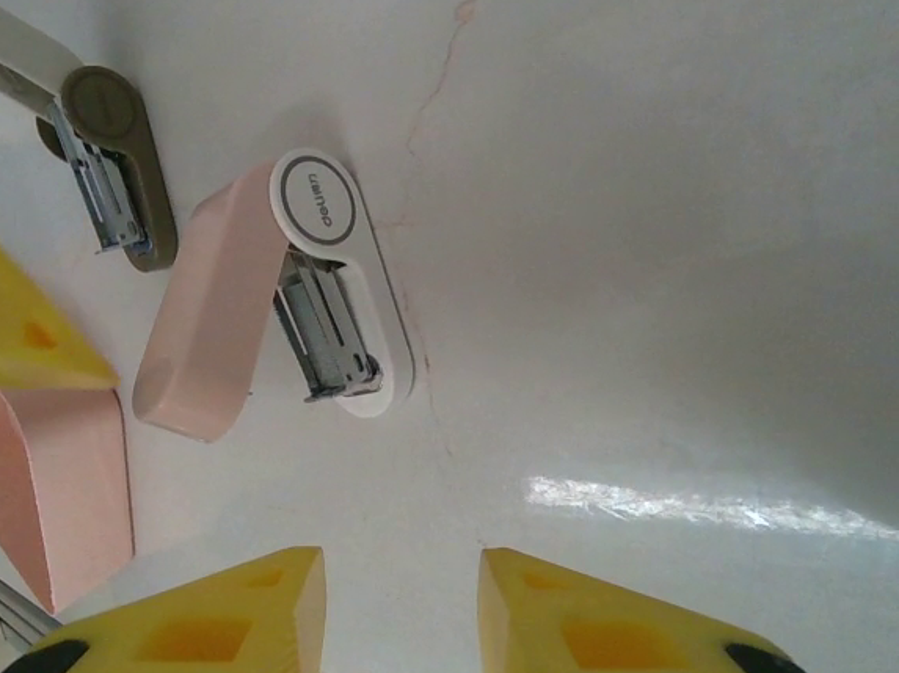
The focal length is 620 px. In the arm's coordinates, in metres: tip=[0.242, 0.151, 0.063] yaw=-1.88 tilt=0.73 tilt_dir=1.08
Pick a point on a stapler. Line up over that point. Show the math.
Stapler: at (283, 240)
Where the gripper would land: (565, 449)
Gap right in the picture ≈ -0.057 m
Gap up in the picture ≈ 0.042 m
Picture right, in the arm's axes = (cos(yaw), sin(yaw)) = (cos(-1.88), sin(-1.88)) = (-0.304, -0.953)
Picture up, in the arm's axes = (-sin(yaw), cos(yaw)) = (0.953, -0.304)
Move = gap right * picture right + gap up * picture up = -0.057 * (-0.304, -0.953) + 0.042 * (0.953, -0.304) = (0.057, 0.042) m
Target = tip + move = (0.242, 0.151) + (0.057, 0.042) = (0.299, 0.193) m
Length of the move = sqrt(0.057^2 + 0.042^2) = 0.071 m
Already lined up (within 0.02 m)? 0.071 >= 0.02, so no
